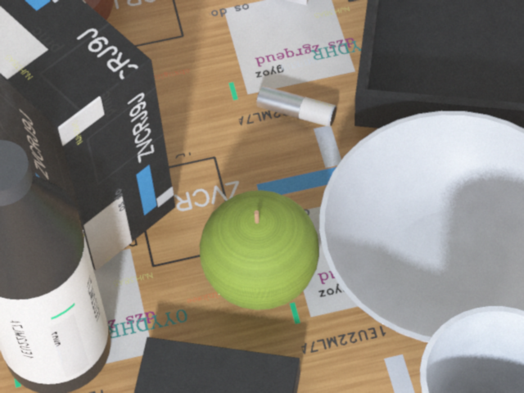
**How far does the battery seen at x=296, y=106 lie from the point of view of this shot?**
~100 cm

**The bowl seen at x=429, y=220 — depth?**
~96 cm

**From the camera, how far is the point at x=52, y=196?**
~80 cm

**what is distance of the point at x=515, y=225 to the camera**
~95 cm

